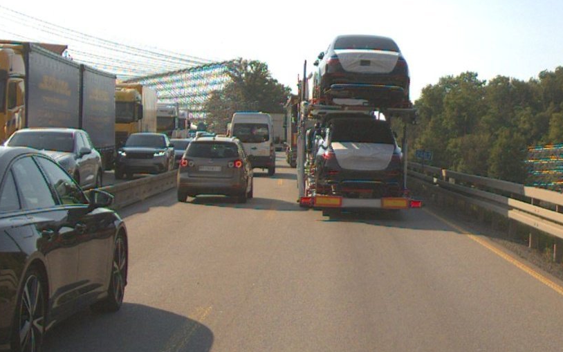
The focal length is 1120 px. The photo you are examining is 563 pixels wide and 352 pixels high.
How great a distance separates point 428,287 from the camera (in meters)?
11.9

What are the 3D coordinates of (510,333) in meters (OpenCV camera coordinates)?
(1.88, 1.24, 9.11)

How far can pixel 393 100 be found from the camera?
26.4 metres

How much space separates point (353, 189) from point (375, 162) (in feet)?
6.24

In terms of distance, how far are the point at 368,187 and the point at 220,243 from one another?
7809mm

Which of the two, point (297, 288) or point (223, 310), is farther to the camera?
point (297, 288)

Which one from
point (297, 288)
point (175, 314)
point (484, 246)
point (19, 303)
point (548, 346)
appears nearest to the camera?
point (19, 303)

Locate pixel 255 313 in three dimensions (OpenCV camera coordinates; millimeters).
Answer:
(-226, 1163, 10001)

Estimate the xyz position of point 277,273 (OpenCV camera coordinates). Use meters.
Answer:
(-0.05, 1.08, 13.08)

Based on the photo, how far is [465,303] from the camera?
10.7m

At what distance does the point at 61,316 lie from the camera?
8100 millimetres

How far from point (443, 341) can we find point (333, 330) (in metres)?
0.99

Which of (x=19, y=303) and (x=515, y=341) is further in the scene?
(x=515, y=341)

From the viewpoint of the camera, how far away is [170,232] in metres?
18.7

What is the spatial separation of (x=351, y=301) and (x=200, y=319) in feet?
6.03

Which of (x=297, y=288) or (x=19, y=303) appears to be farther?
(x=297, y=288)

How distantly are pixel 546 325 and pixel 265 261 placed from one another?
18.0 feet

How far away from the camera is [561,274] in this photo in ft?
44.7

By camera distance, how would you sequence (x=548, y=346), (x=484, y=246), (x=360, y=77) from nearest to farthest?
(x=548, y=346) < (x=484, y=246) < (x=360, y=77)

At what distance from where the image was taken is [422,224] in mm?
21525

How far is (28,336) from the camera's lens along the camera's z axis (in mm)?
7187

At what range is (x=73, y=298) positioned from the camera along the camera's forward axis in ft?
31.7

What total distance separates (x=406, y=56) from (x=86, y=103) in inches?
836
